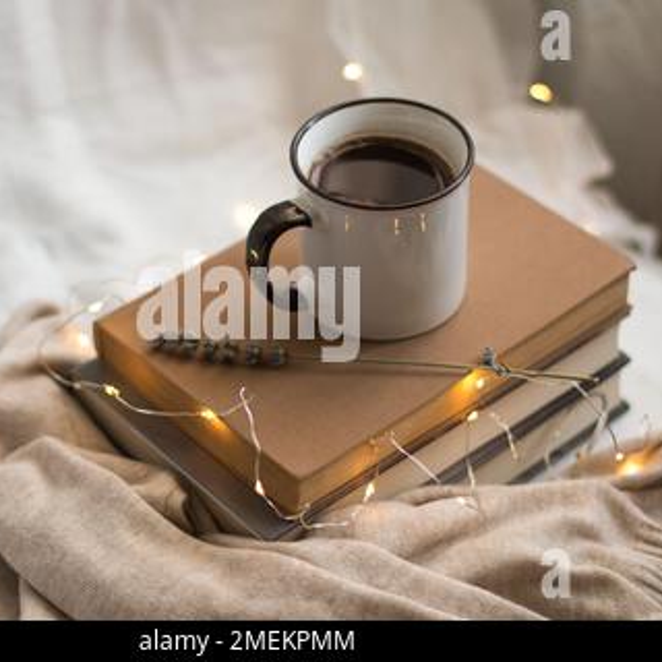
[INFO] depth of the dark coffee in mug at (381, 172): 991 mm.
[INFO] larger of pair the dark coffee in mug at (381, 172) and the book with brown cover at (371, 402): The book with brown cover.
[INFO] true distance the rim of mug at (381, 100) to the black mug handle at (269, 238): 84 mm.
